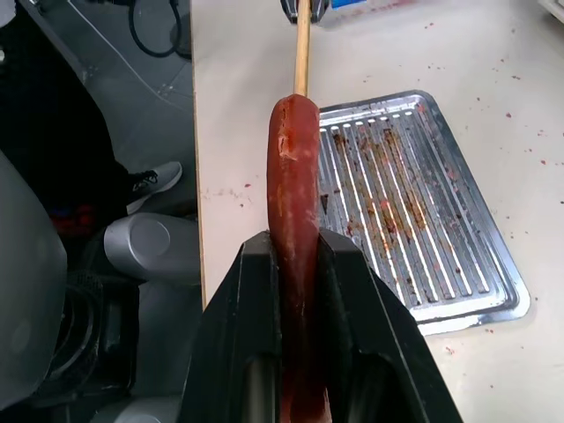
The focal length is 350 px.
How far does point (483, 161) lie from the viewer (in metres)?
0.300

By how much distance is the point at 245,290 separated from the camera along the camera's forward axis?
6.7cm

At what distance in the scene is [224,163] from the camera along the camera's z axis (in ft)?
1.143

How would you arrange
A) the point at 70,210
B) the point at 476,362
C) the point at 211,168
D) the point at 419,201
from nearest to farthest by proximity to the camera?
the point at 476,362
the point at 419,201
the point at 211,168
the point at 70,210

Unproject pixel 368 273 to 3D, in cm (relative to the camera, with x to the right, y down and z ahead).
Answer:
(1.9, 1.3, 7.2)

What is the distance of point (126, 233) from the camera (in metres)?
0.450

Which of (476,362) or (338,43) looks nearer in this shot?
(476,362)

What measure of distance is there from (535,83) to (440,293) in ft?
0.775

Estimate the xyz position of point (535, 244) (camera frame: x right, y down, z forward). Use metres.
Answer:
(0.197, 0.026, 0.262)

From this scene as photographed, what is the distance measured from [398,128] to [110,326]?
1.197 ft

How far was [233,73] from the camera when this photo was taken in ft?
1.334

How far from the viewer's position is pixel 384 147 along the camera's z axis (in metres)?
0.320

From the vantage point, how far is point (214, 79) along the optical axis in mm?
407

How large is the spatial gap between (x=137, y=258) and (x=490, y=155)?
15.94 inches

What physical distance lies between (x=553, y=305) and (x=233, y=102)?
13.25 inches

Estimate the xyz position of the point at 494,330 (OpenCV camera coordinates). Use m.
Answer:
(0.152, 0.083, 0.239)

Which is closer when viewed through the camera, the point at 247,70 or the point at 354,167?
the point at 354,167

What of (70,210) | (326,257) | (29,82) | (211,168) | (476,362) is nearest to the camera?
(326,257)

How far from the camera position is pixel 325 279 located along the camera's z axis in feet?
0.244

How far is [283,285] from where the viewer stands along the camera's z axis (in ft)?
0.264

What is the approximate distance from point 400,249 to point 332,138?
0.406 feet

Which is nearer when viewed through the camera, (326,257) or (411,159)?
(326,257)

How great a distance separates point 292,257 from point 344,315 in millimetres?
22
